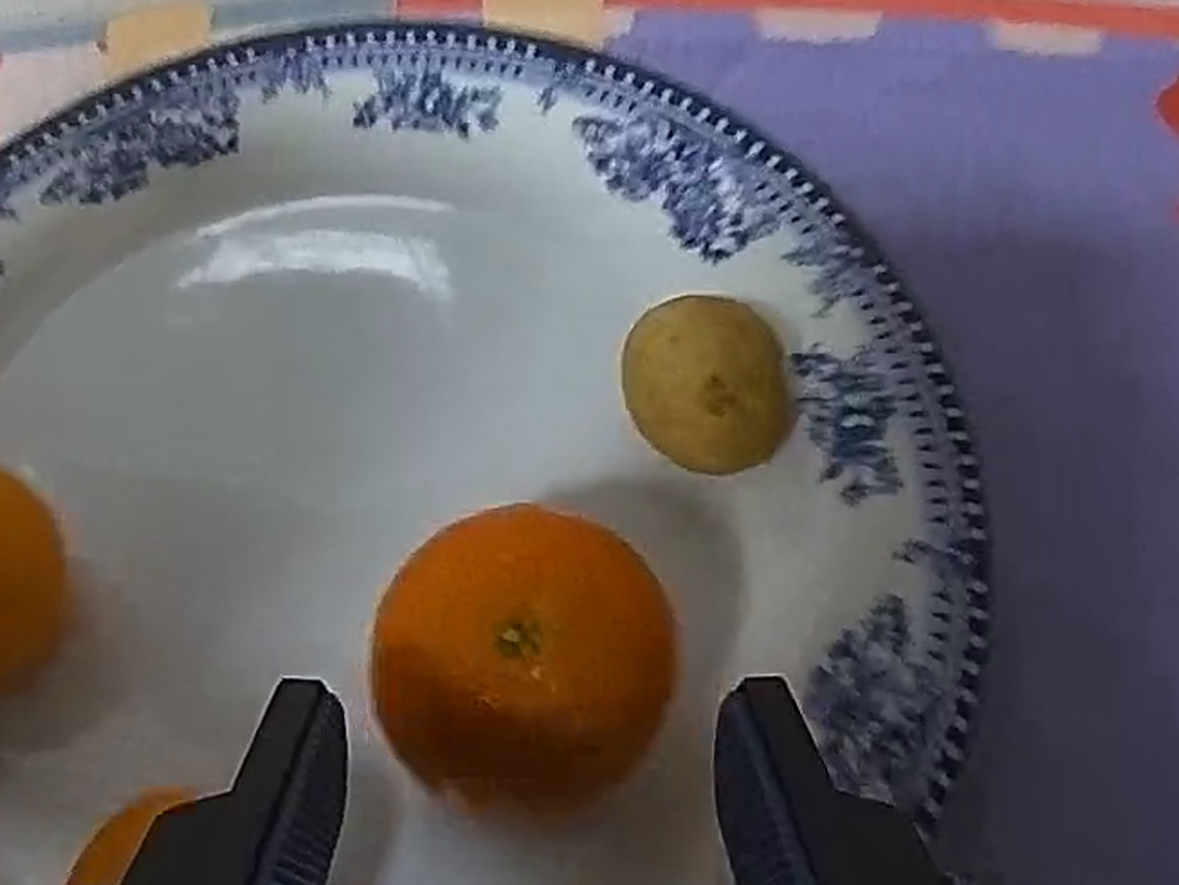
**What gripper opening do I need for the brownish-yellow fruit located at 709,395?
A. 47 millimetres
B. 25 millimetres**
B

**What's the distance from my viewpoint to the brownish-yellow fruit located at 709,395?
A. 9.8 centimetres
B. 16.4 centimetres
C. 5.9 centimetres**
B

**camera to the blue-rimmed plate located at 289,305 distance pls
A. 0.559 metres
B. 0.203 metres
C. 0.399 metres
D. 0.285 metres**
B

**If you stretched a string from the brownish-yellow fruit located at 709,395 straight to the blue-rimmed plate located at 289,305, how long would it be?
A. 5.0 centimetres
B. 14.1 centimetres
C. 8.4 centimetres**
C

